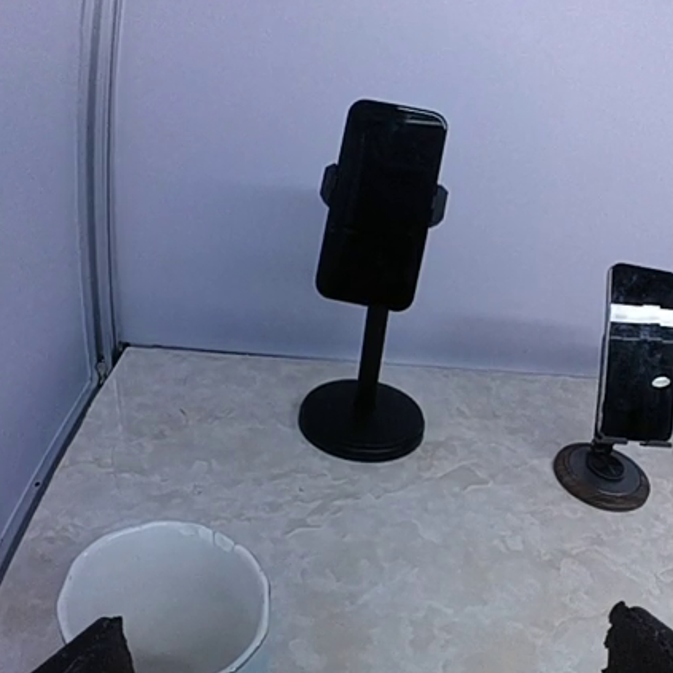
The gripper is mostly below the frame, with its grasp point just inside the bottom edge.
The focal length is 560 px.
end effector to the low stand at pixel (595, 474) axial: 311 millimetres
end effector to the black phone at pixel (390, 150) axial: 331 millimetres
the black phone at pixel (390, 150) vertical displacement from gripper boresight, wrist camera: 64 millimetres up
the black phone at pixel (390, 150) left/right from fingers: 19 millimetres to the right
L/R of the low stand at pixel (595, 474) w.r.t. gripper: Right
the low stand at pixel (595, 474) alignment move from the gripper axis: 205 millimetres to the right and 196 millimetres down
